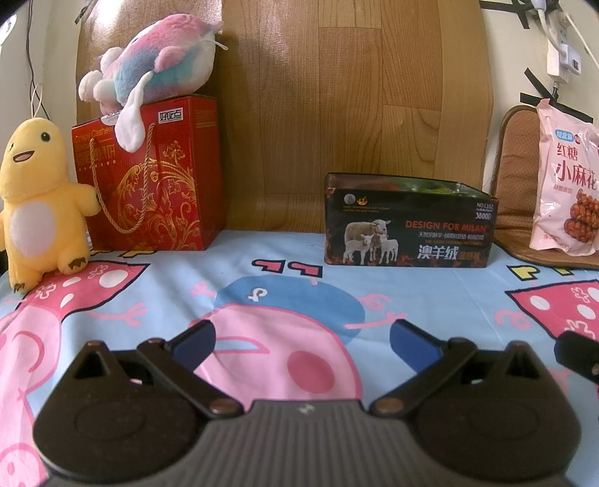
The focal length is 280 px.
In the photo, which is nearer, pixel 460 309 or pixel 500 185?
pixel 460 309

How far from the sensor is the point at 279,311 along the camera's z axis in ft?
0.71

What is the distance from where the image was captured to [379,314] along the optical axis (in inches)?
8.35

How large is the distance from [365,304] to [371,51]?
1.066ft

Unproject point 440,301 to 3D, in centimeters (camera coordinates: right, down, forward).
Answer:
(11.8, 3.9, 22.3)

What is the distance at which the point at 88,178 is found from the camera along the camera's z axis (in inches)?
11.07

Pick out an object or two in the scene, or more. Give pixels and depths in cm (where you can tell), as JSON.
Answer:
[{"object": "pink-blue plush", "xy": [157, 70], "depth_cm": 21.5}, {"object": "wooden board", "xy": [337, 94], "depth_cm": 33.1}, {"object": "yellow plush", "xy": [37, 202]}, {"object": "red gift box", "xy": [150, 172], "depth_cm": 28.7}]

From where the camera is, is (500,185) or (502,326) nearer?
(502,326)

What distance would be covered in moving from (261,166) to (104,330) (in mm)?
302

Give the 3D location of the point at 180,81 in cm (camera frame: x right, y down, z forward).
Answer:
(-14.4, -20.2, 25.1)

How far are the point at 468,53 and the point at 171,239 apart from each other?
0.49 metres

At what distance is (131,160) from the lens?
0.28 meters

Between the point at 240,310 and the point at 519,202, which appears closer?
the point at 240,310

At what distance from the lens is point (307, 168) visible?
0.39 metres

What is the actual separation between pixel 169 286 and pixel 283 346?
13.5cm

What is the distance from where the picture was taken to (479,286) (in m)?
0.24

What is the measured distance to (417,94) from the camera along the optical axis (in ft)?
1.03

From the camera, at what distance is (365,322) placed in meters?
0.20
